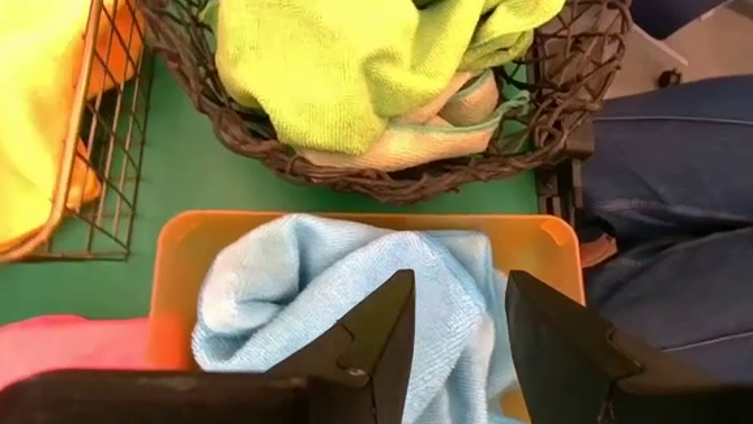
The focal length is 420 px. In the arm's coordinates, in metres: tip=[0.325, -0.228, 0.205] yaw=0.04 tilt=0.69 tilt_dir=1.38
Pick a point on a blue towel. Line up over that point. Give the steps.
Blue towel: pixel (296, 272)
Going straight down, the gripper lands at: (371, 333)
Error right in the picture ≈ -0.048 m
Error up in the picture ≈ 0.025 m
Picture right, in the arm's axes = (cos(yaw), sin(yaw)) = (cos(0.04), sin(0.04)) = (0.999, 0.040)
Picture up, in the arm's axes = (-sin(yaw), cos(yaw)) = (-0.040, 0.999)
Move = error right × picture right + error up × picture up = -0.048 × (0.999, 0.040) + 0.025 × (-0.040, 0.999) = (-0.049, 0.023) m
Target = tip + move = (0.325, -0.228) + (-0.049, 0.023) = (0.276, -0.205) m
Length of the move = √((-0.049)² + 0.023²) = 0.054 m
Already lined up (within 0.02 m)? 0.054 ≥ 0.02, so no
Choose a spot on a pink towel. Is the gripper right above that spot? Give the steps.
Pink towel: pixel (50, 342)
Going straight down, the gripper lands at: (371, 333)
Error right in the picture ≈ -0.193 m
Error up in the picture ≈ -0.008 m
Picture right, in the arm's axes = (cos(yaw), sin(yaw)) = (cos(0.04), sin(0.04)) = (0.999, 0.040)
Picture up, in the arm's axes = (-sin(yaw), cos(yaw)) = (-0.040, 0.999)
Move = error right × picture right + error up × picture up = -0.193 × (0.999, 0.040) + (-0.008) × (-0.040, 0.999) = (-0.192, -0.016) m
Target = tip + move = (0.325, -0.228) + (-0.192, -0.016) = (0.133, -0.244) m
Length of the move = √((-0.192)² + (-0.016)²) = 0.193 m
Lined up (within 0.02 m)? 0.193 ≥ 0.02, so no
